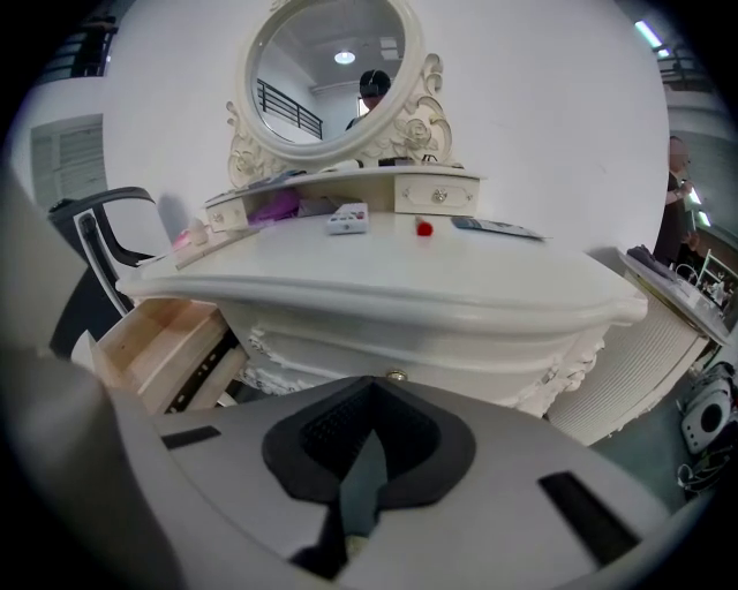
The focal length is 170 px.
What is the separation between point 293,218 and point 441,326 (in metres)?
0.42

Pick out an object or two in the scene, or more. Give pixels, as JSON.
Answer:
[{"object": "drawer", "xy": [160, 353]}, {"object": "small knob", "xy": [397, 377]}]

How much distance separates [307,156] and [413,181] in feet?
0.97

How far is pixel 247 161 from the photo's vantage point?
0.38 m

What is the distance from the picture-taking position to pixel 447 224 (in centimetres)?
24.0

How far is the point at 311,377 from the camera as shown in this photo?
182 millimetres

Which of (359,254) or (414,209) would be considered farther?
(414,209)

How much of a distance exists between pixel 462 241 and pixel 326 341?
0.17 metres

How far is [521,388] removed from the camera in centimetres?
11.6

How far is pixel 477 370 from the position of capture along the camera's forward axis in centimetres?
11.2

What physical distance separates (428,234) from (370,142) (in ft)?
1.18

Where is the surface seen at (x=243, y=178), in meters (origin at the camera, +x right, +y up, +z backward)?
(-0.399, 0.361, -0.408)

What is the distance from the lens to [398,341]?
0.410 feet

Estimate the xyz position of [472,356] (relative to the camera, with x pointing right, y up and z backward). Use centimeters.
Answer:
(6.8, -4.3, -10.6)

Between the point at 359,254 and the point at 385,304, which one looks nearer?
the point at 385,304

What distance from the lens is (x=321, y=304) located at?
98mm

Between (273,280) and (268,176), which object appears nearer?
(273,280)

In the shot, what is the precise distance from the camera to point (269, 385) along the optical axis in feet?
0.71
